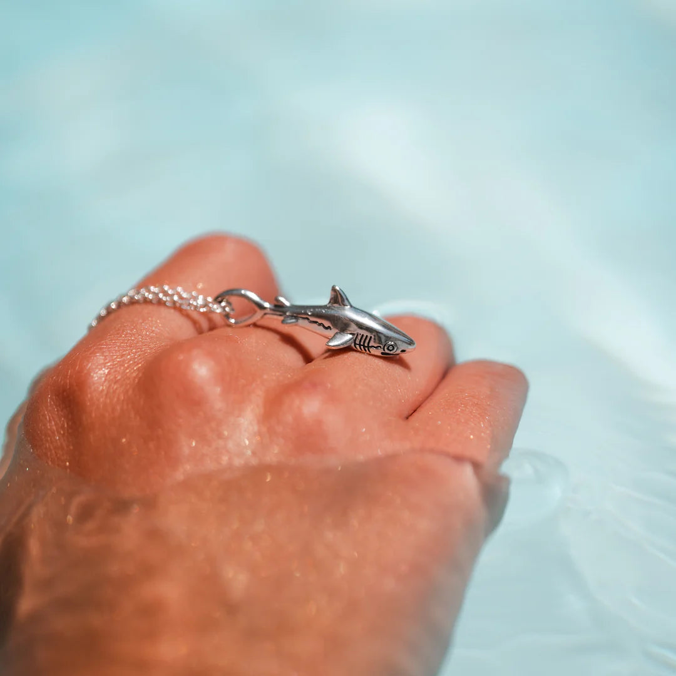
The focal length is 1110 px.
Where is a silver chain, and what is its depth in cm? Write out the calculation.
Pixel: (166, 300)
Edge pixels: (101, 308), (228, 302)
Size in the image = √((228 - 101)² + (308 - 302)²) = 127 px
Physical size ≈ 2.0 cm
Depth = focal length × physical size / size in the image = 1110 × 2.0 / 127 = 17.5 cm
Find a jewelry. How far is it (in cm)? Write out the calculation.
Pixel: (303, 317)
Edge pixels: (109, 303), (414, 341)
Size in the image = √((414 - 109)² + (341 - 303)²) = 307 px
Physical size ≈ 4.7 cm
Depth = focal length × physical size / size in the image = 1110 × 4.7 / 307 = 17.0 cm
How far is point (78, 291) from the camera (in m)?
0.231
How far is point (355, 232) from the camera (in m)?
0.238
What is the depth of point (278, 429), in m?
0.149
